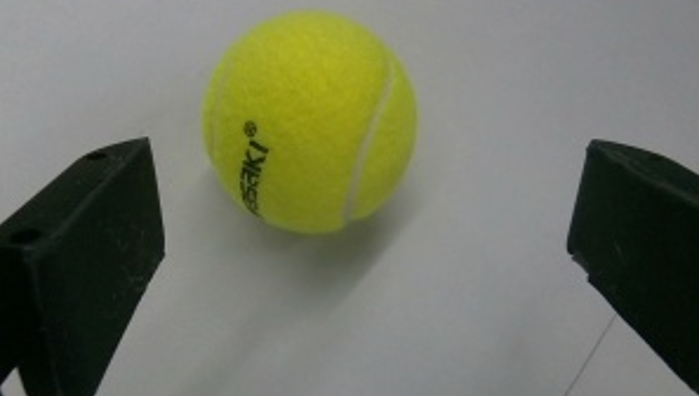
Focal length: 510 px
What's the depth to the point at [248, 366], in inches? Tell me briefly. The distance from the camera to the point at [248, 366] is 6.0 in.
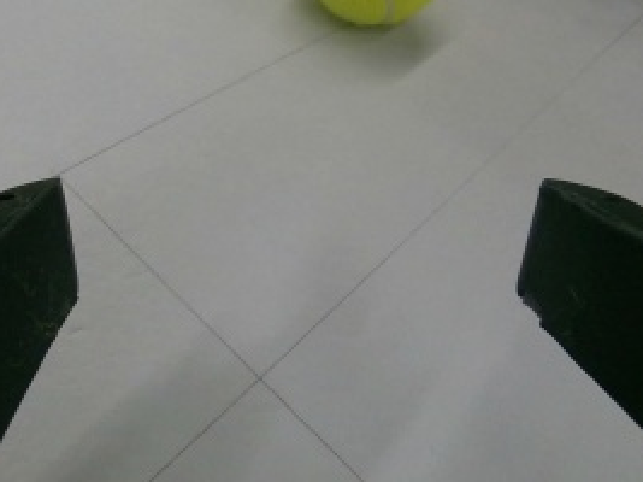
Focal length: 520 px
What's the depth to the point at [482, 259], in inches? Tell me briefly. The distance from the camera to the point at [482, 259] is 7.1 in.
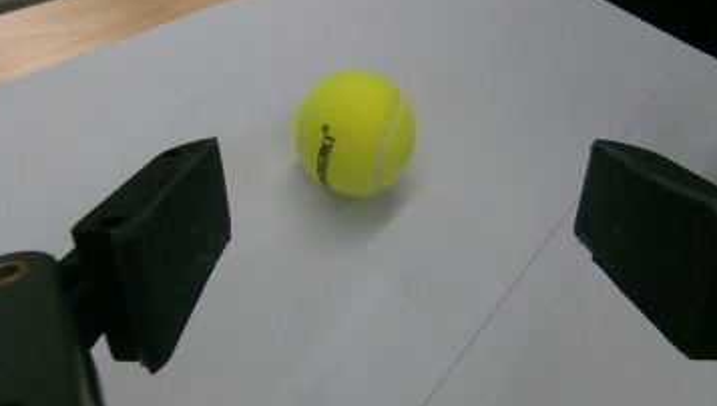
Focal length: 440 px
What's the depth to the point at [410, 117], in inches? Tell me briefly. The distance from the camera to the point at [410, 117] is 9.0 in.
